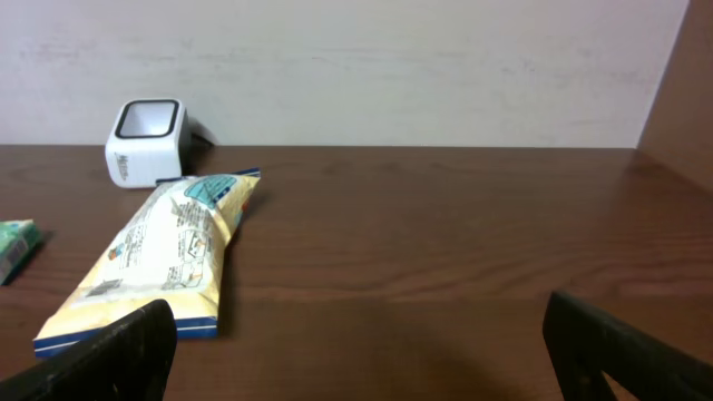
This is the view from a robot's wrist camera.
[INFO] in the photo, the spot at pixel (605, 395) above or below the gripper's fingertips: Below.
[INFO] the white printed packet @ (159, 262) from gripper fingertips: 26.4 centimeters.
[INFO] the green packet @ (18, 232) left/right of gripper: Left.
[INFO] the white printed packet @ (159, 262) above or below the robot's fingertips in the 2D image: Above.
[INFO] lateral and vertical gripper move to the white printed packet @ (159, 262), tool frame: 16.4 centimeters left, 10.3 centimeters down.
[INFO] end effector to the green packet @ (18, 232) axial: 22.6 centimeters.
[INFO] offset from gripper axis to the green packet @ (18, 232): 32.4 centimeters left, 10.1 centimeters down.
